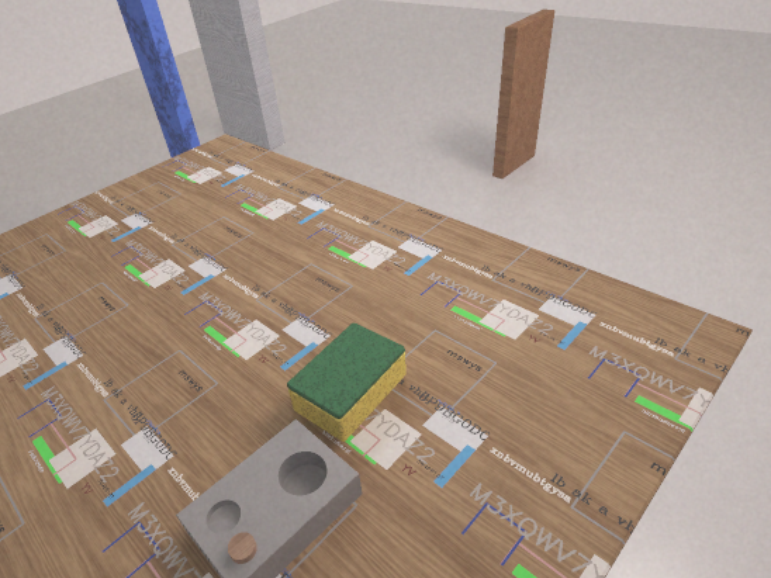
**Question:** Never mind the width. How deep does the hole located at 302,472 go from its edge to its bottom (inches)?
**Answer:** 0.7

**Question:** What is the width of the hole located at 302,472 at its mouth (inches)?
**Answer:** 1.4

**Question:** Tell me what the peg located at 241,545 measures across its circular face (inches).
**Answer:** 0.7

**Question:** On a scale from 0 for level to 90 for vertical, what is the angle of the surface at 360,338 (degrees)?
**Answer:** 0

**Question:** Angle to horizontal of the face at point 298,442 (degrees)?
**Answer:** 0

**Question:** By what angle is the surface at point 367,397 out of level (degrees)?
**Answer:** 88

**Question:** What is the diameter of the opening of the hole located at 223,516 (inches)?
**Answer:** 1.0

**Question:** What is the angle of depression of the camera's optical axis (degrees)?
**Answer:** 39

